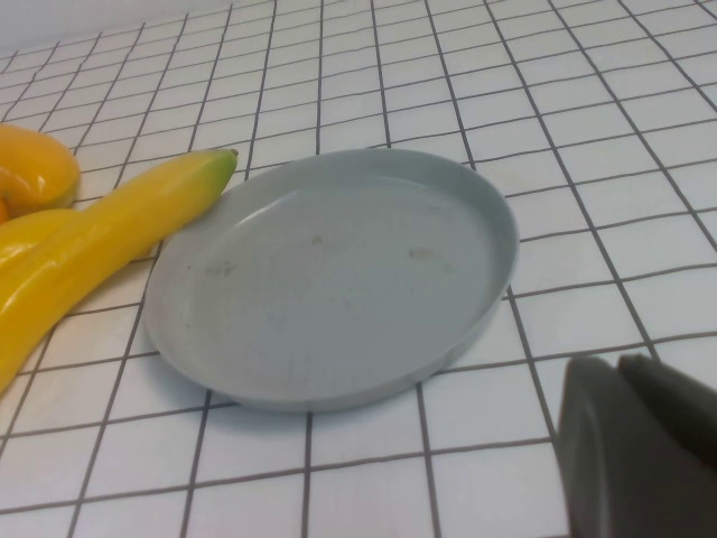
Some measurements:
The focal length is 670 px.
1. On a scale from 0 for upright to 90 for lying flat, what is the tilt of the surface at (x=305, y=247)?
90 deg.
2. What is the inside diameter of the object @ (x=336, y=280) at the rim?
176 mm.
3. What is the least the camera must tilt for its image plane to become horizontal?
50 deg.
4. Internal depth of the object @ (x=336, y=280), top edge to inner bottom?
14 mm.
